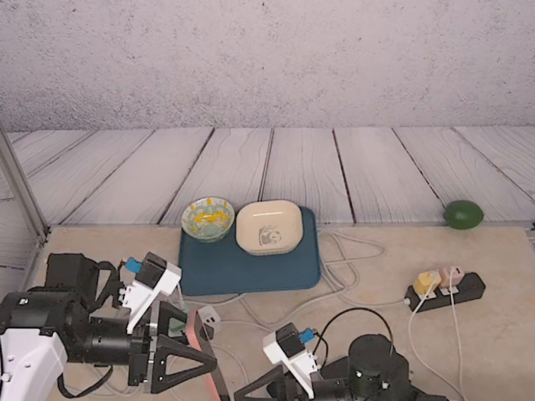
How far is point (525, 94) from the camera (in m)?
1.02
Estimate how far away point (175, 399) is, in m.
0.95
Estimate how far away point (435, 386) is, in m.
0.97
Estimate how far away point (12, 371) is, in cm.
49.5
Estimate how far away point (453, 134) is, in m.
1.09
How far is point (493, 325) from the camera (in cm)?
106.1
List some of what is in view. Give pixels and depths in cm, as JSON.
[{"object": "pink charger plug", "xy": [454, 274], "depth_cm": 104.9}, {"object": "blue tray", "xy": [222, 266], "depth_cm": 114.1}, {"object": "patterned small bowl", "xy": [205, 219], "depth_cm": 121.0}, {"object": "yellow charger plug", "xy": [425, 283], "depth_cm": 104.8}, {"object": "cream square dish", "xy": [262, 228], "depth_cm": 119.3}, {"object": "black power strip", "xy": [471, 286], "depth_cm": 109.0}]
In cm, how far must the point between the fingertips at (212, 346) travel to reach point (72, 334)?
17.6
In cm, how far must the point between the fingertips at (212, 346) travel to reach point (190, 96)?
56.5
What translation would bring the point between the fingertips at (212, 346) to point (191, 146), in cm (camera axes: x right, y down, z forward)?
-8.6, -35.0, 44.1
